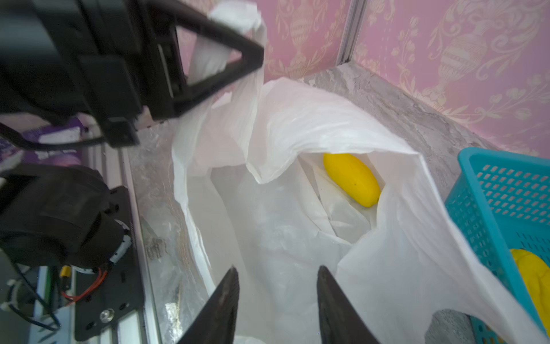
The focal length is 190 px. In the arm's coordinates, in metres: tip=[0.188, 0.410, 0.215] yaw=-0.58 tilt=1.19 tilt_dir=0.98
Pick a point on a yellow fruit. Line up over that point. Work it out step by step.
Yellow fruit: pixel (350, 173)
Spot straight below the gripper: (272, 321)
Offset right in the picture ≈ 0.135 m
Offset up in the picture ≈ 0.186 m
Picture right, in the arm's axes = (cos(yaw), sin(yaw)) = (cos(-0.58), sin(-0.58)) = (0.836, -0.548)
Picture up, in the arm's axes = (-sin(yaw), cos(yaw)) = (0.548, 0.836)
Move = offset right × picture right + offset up × picture up = 0.135 × (0.836, -0.548) + 0.186 × (0.548, 0.836) = (0.215, 0.082) m
Goal = tip + move = (0.188, 0.410) + (0.215, 0.082) = (0.403, 0.492) m
Distance to move = √(0.215² + 0.082²) = 0.230 m
Lined up before moving (within 0.02 m)? 0.230 ≥ 0.02, so no
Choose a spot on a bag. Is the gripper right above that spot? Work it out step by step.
Bag: pixel (272, 220)
Spot straight below the gripper: (272, 321)
Offset right in the picture ≈ 0.000 m
Offset up in the picture ≈ 0.126 m
Picture right, in the arm's axes = (cos(yaw), sin(yaw)) = (cos(-0.58), sin(-0.58)) = (0.836, -0.548)
Picture up, in the arm's axes = (-sin(yaw), cos(yaw)) = (0.548, 0.836)
Move = offset right × picture right + offset up × picture up = 0.000 × (0.836, -0.548) + 0.126 × (0.548, 0.836) = (0.069, 0.105) m
Goal = tip + move = (0.188, 0.410) + (0.069, 0.105) = (0.257, 0.515) m
Distance to move = √(0.069² + 0.105²) = 0.126 m
Lined up (within 0.02 m)? 0.126 ≥ 0.02, so no
